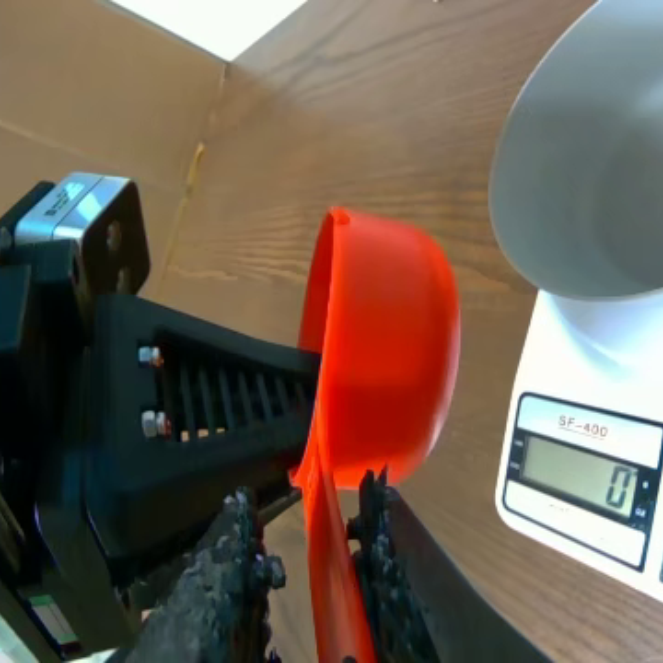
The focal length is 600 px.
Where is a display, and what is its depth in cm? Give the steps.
Position in the image: (584, 476)
Edges: (525, 457), (633, 493)
Span in pixels = √((633 − 525)² + (493 − 457)²) = 114 px
Physical span ≈ 4.7 cm
Depth = focal length × physical span / span in pixels = 600 × 4.7 / 114 = 24.7 cm
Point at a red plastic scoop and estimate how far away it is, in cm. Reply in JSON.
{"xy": [380, 323], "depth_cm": 12.0}
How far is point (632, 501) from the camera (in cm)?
22.3
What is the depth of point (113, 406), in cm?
12.3
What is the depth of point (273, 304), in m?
0.57
